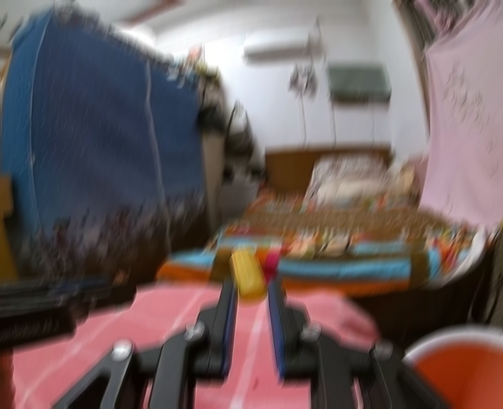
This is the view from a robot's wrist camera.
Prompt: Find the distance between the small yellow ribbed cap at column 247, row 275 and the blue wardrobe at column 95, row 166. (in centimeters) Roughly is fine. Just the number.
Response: 104

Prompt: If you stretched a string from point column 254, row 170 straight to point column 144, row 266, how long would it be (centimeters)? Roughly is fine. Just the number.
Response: 171

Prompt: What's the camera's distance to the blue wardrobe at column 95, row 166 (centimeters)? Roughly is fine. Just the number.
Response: 88

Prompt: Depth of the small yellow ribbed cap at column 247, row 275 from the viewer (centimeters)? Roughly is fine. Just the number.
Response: 12

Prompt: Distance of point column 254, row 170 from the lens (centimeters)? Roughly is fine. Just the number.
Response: 259

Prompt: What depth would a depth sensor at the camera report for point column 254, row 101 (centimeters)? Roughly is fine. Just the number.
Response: 262

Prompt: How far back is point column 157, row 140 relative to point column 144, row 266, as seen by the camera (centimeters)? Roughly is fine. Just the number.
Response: 20

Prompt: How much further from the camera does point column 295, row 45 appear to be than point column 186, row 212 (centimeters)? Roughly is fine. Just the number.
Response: 63

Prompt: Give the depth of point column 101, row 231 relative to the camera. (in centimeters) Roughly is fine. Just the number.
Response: 89

